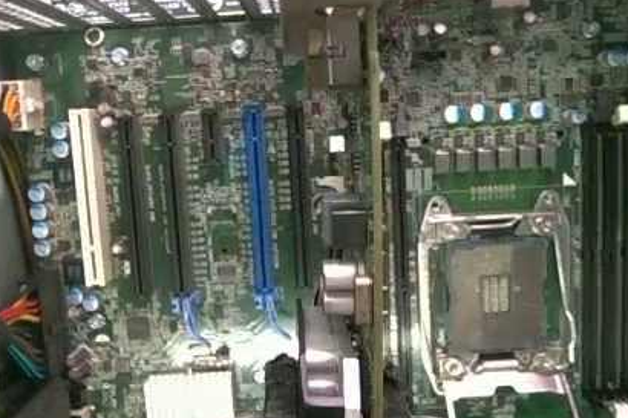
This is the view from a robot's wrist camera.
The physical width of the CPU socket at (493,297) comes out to 7.5cm.
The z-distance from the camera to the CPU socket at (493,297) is 30.3cm.
